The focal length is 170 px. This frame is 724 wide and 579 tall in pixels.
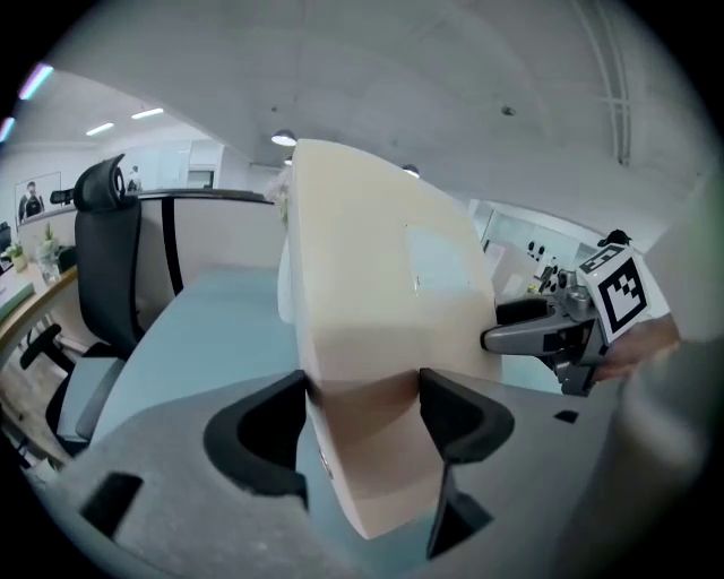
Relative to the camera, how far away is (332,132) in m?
4.050

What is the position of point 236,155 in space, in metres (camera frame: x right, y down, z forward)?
(-3.792, -4.024, 3.768)

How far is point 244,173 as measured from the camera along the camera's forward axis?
468.8 cm

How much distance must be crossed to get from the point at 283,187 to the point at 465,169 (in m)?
4.811

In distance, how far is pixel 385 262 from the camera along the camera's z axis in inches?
4.75

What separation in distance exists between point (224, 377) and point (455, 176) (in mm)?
5230

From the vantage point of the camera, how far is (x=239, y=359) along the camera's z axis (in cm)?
25.8

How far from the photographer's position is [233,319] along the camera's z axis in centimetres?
33.6

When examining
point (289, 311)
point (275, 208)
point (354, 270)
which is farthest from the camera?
point (275, 208)

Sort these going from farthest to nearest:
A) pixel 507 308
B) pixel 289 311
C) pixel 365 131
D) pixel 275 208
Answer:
pixel 365 131
pixel 275 208
pixel 289 311
pixel 507 308

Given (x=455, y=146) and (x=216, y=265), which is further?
(x=455, y=146)

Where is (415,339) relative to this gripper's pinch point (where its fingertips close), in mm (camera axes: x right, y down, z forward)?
(33, -14, 8)

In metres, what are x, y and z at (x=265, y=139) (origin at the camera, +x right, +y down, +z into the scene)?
(-3.096, -4.781, 4.086)

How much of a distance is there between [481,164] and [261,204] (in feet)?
14.743

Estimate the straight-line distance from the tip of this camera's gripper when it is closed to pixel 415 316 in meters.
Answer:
0.047

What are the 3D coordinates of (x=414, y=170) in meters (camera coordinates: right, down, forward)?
(1.329, -2.842, 3.601)

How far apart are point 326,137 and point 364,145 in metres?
1.248

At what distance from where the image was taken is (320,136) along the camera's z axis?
13.981 feet

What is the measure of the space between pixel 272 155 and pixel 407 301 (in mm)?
7577

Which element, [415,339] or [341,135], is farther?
[341,135]

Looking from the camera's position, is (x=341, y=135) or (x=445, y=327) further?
(x=341, y=135)

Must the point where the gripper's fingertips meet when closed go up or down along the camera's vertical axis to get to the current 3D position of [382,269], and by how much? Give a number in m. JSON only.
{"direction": "up", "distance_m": 0.065}

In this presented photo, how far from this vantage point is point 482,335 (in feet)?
0.496

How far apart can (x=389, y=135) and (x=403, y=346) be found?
5.502m

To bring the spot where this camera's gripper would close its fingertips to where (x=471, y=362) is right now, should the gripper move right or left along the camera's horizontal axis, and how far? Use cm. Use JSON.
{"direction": "right", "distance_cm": 9.9}

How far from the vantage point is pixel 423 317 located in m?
0.124

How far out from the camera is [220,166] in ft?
10.502
